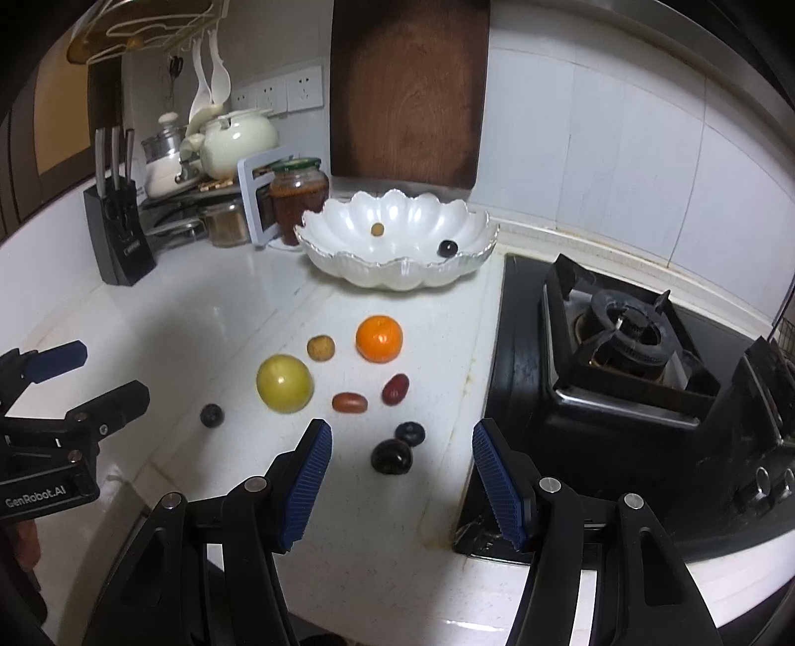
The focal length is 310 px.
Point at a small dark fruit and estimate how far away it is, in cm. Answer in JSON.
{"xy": [390, 458], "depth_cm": 19.8}
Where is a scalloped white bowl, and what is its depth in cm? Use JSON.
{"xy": [401, 261], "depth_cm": 30.0}
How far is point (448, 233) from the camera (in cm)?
48.9
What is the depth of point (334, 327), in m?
0.33
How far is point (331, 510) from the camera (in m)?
0.19
